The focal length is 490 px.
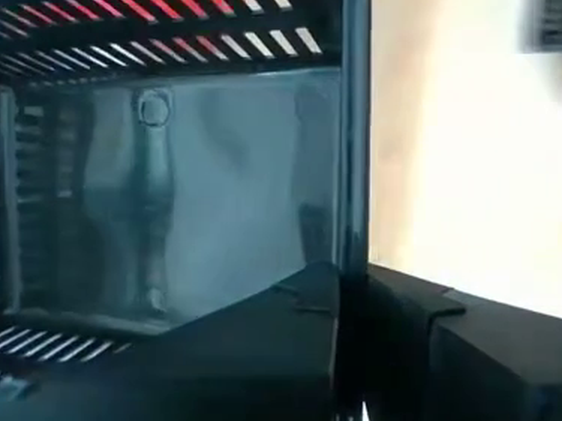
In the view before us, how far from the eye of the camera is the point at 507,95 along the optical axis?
0.346m

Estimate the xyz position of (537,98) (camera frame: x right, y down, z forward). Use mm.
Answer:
(181, -79, 333)

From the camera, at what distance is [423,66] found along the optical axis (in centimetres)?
38.8

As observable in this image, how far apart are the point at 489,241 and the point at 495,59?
0.447 ft

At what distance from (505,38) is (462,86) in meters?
0.045

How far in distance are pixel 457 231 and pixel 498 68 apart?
12.5 cm

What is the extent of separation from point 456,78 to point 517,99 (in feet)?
0.164

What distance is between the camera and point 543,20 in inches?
13.28

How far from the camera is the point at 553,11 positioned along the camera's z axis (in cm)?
33.4

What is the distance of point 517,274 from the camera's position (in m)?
0.328

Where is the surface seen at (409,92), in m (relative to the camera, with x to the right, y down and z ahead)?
(0.106, -0.097, 0.393)

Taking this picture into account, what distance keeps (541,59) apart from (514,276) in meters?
0.155

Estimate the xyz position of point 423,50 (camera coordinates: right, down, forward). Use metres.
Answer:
(0.116, -0.131, 0.390)

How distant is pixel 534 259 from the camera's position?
0.323 metres

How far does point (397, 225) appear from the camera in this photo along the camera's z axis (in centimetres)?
38.5

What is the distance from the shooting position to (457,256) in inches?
13.95

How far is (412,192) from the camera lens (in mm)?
381
